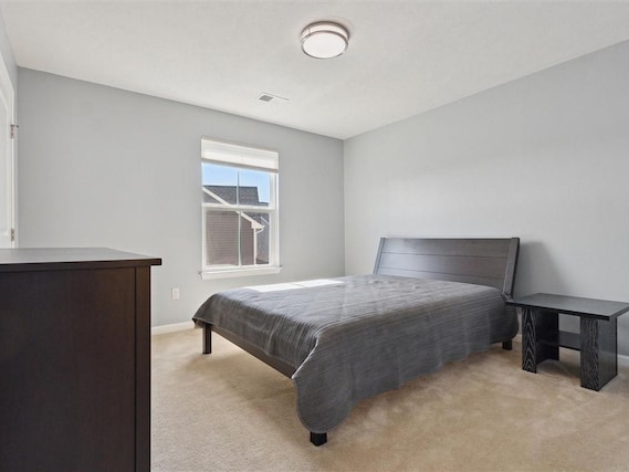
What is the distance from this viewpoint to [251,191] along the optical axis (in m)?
4.30

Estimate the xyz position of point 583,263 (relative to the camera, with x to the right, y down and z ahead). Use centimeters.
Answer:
(220, 23, 282)

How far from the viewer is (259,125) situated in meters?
4.28

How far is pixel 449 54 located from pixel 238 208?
2676mm

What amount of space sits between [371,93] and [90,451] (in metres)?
3.44

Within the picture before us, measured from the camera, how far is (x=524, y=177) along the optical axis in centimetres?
320

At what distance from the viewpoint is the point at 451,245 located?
3655 millimetres

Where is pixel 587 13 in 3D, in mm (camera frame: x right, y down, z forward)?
(1790, -1455, 2261)

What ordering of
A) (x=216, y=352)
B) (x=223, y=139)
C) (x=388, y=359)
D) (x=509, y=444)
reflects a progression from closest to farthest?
1. (x=509, y=444)
2. (x=388, y=359)
3. (x=216, y=352)
4. (x=223, y=139)

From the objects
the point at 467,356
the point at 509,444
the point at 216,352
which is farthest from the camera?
the point at 216,352

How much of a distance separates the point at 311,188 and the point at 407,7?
9.18 feet

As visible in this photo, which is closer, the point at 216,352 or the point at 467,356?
the point at 467,356

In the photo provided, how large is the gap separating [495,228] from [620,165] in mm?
1064

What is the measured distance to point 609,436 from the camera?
5.59 ft

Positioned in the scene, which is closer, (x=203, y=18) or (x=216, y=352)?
(x=203, y=18)

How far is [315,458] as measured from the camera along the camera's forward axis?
5.16ft

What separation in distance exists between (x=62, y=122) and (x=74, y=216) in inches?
32.8

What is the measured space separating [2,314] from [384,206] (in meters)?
4.14

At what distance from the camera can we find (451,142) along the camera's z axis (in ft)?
12.4

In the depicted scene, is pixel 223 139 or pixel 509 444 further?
pixel 223 139

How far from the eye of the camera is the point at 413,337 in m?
2.16

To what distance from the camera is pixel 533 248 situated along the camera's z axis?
314cm

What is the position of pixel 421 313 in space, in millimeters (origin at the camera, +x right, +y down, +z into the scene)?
(707, 509, 2287)
